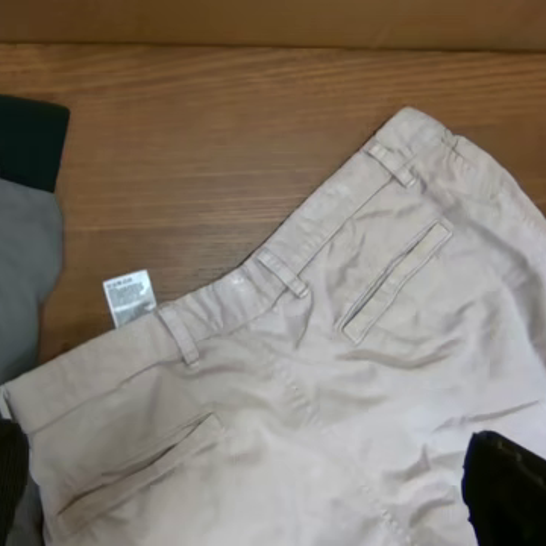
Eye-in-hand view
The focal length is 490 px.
Before the grasp: does the white label fit within a 2.1 centimetres grip aperture? Answer: nope
